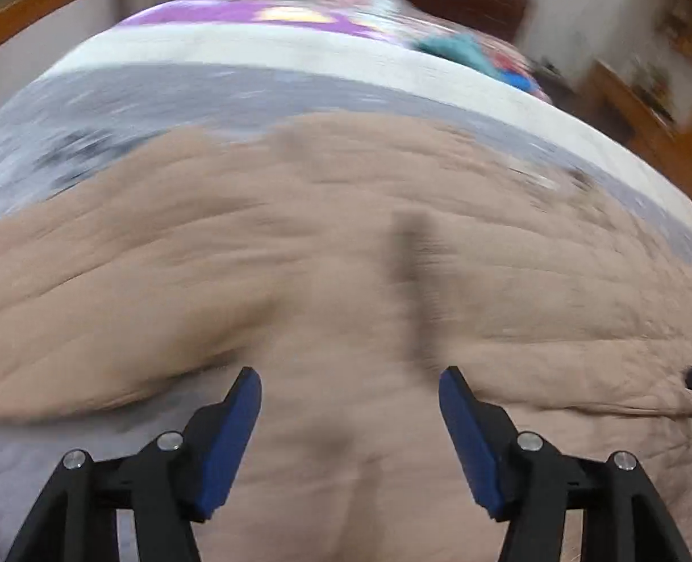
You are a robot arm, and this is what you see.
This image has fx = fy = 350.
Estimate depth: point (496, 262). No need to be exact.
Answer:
Approximately 227 mm
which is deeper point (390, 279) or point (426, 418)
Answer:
Point (390, 279)
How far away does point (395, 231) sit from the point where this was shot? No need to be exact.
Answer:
Approximately 220 mm
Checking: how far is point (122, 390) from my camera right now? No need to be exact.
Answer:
Approximately 138 mm
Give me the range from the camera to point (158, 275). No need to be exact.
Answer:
Approximately 162 mm
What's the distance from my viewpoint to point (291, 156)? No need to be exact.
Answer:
Approximately 239 mm
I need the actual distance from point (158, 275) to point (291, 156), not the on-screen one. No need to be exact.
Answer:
Approximately 130 mm
